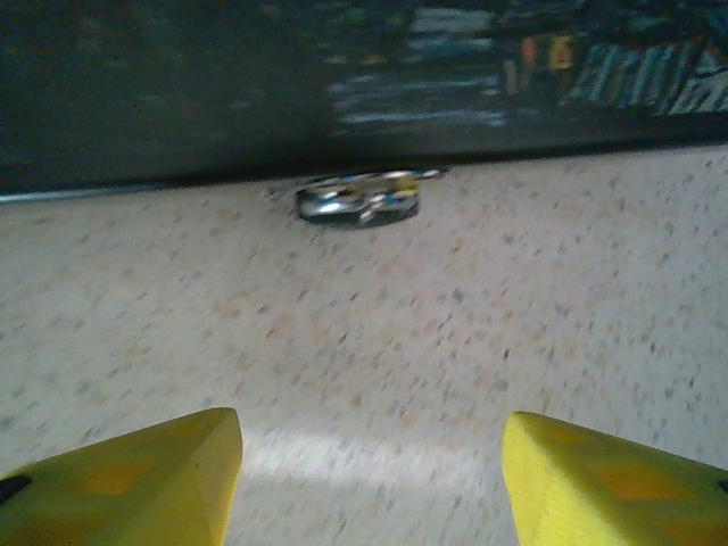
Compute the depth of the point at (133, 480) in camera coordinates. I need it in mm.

Roughly 64 millimetres.

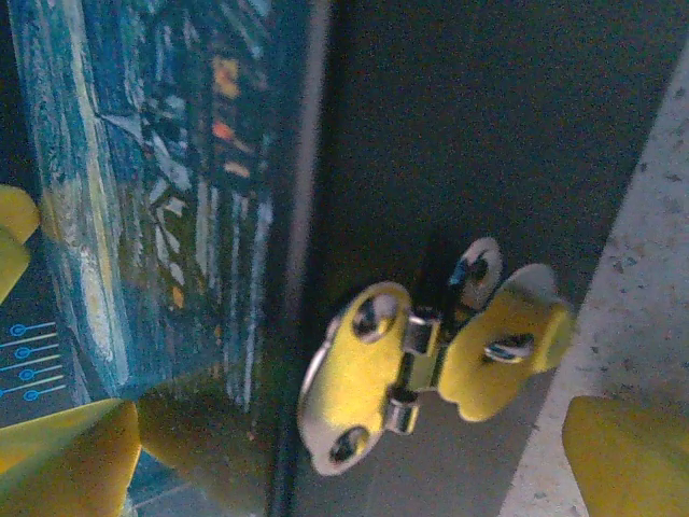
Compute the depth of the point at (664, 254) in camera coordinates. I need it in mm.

Roughly 85 millimetres.

